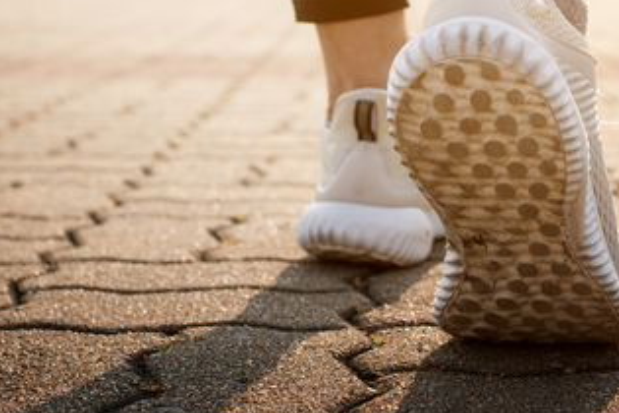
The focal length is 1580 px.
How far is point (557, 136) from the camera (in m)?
0.740
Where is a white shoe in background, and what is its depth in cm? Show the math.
Position in the image: (366, 191)
Edges: (346, 93), (380, 262)
Apparent size = √((380 - 346)² + (262 - 93)²) = 172 px
Physical size ≈ 10.7 cm
Depth = focal length · physical size / apparent size = 1580 · 10.7 / 172 = 98.3 cm
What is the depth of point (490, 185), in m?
0.755
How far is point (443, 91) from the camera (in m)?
0.745
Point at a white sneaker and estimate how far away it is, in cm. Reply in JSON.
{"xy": [509, 150], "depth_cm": 74.5}
